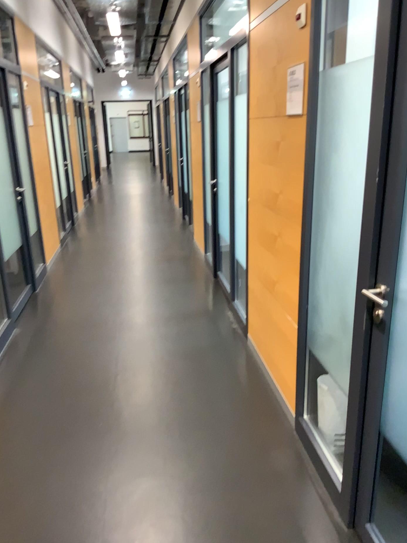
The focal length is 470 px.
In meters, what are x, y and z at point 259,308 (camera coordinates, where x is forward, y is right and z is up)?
(2.93, 0.35, -0.23)

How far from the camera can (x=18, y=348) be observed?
3502mm

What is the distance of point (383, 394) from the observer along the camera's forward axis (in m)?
1.67

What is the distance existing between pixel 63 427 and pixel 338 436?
56.8 inches

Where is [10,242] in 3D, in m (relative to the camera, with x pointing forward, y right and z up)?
(3.70, -1.53, 0.23)

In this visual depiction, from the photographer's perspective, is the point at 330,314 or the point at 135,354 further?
the point at 135,354

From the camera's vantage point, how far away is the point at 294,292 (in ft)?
7.71

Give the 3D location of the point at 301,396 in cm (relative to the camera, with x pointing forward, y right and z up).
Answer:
(241, 50, -64)

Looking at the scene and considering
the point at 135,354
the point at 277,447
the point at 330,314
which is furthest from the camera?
the point at 135,354

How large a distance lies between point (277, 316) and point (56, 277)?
300 centimetres

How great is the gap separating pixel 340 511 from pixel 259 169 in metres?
1.67

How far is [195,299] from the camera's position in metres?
4.29

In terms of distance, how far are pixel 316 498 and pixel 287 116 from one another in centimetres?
178

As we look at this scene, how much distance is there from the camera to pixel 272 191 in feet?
8.32

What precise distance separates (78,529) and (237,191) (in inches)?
100

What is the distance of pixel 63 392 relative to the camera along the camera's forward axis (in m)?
2.89

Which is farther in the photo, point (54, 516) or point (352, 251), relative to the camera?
point (54, 516)

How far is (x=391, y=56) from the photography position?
1353 millimetres

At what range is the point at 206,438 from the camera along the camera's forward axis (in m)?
2.42

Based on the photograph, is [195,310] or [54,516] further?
[195,310]

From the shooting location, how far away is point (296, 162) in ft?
7.68

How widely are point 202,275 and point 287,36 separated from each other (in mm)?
2915

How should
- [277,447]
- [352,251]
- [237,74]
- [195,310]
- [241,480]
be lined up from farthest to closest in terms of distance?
[195,310] → [237,74] → [277,447] → [241,480] → [352,251]
